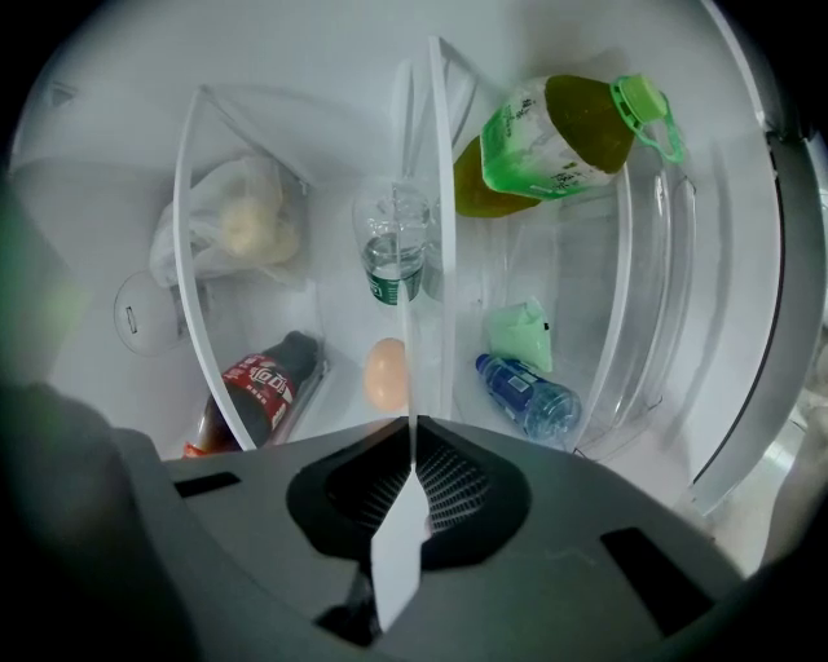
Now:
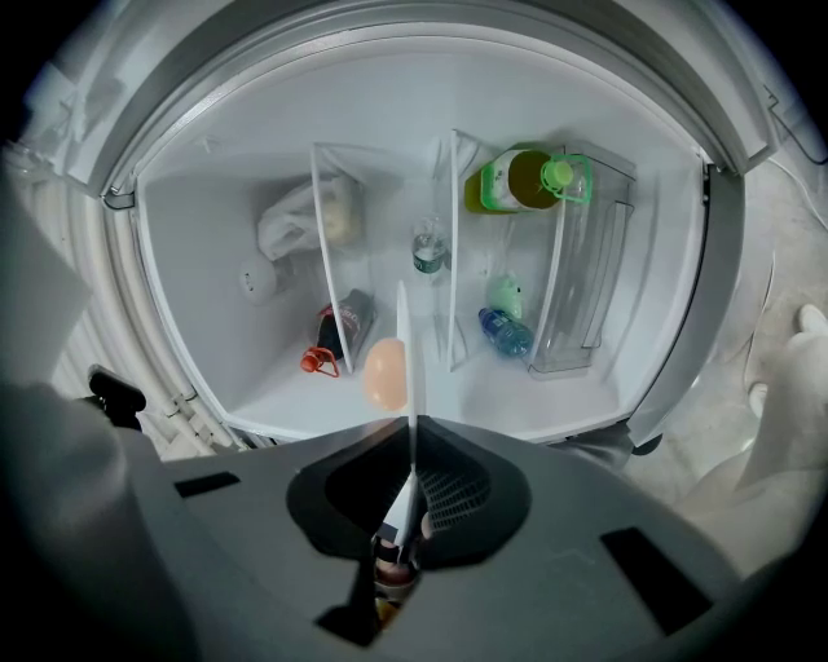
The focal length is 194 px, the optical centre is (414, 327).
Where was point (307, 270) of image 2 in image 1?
[234, 305]
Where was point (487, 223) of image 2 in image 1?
[479, 229]
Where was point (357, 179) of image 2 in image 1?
[293, 168]
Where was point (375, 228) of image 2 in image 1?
[324, 243]
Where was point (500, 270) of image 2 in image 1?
[501, 302]
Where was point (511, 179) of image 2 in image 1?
[552, 104]
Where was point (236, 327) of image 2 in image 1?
[114, 389]
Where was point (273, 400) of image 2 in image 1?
hidden
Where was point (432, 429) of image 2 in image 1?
on the gripper
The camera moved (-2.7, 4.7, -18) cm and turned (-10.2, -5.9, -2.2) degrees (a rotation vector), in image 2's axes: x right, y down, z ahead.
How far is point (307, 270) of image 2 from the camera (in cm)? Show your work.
Same point in image 1: (234, 305)
Lens distortion: too large to triangulate
Depth ≈ 53.8 cm
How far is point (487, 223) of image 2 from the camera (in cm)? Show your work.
Same point in image 1: (479, 229)
Lens distortion: too large to triangulate
Depth ≈ 47.4 cm
